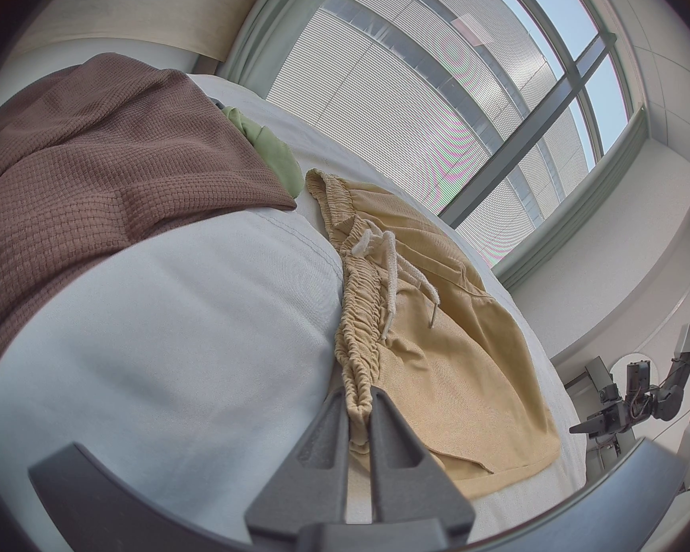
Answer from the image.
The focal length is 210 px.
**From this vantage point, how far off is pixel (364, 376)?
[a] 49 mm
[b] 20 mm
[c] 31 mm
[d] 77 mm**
d

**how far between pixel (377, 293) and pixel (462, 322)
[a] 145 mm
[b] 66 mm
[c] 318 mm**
a

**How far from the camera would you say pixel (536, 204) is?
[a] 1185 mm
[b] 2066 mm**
a

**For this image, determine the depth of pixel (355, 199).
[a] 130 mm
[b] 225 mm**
b

